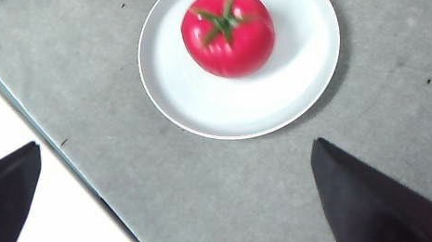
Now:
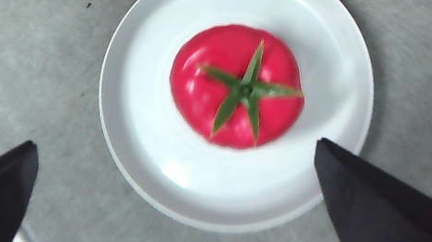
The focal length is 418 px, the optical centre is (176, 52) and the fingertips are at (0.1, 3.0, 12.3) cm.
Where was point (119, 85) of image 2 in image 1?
[152, 56]
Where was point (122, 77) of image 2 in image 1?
[154, 49]
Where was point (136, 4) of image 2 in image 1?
out of view
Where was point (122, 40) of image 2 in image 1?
[152, 23]
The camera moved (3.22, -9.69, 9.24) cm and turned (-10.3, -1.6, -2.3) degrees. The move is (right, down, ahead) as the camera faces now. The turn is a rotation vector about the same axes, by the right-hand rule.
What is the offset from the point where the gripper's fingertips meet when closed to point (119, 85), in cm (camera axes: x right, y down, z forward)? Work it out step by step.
In image 1: (152, 56)
Lens distortion: small
With the camera's turn undone = (152, 56) rotated by (10.3, 1.6, 2.3) degrees = (165, -21)
Shift in y = -21 - 85 = -106 px
Pixels from centre = -21 - 52 = -73 px
Depth = (focal length * move down - pixels from centre * move ahead) / shift = (418 * (-9.69) - (-73) * 9.24) / (-106) = (-4050.42 - (-674.52)) / (-106) = -3375.9 / (-106) = 31.8 cm
Right of the camera = (x - centre x) * depth / focal length = (119 - 176) * 31.8 / 418 = -4.3 cm
Down from the camera = (y - centre y) * depth / focal length = (85 - 52) * 31.8 / 418 = 2.5 cm
Offset = (right, down, depth) - fingertips = (-4.3, 2.5, 31.8) - (0.1, 3.0, 12.3) = (-4.4, -0.5, 19.5) cm
Between the fingers? no
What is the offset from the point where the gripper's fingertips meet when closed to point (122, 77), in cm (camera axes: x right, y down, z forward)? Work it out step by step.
In image 1: (154, 49)
Lens distortion: small
With the camera's turn undone = (154, 49) rotated by (10.3, 1.6, 2.3) degrees = (167, -28)
Shift in y = -28 - 77 = -105 px
Pixels from centre = -28 - 52 = -80 px
Depth = (focal length * move down - pixels from centre * move ahead) / shift = (418 * (-9.69) - (-80) * 9.24) / (-105) = (-4050.42 - (-739.2)) / (-105) = -3311.22 / (-105) = 31.5 cm
Right of the camera = (x - centre x) * depth / focal length = (122 - 176) * 31.5 / 418 = -4.1 cm
Down from the camera = (y - centre y) * depth / focal length = (77 - 52) * 31.5 / 418 = 1.9 cm
Offset = (right, down, depth) - fingertips = (-4.1, 1.9, 31.5) - (0.1, 3.0, 12.3) = (-4.2, -1.1, 19.2) cm
Between the fingers? no
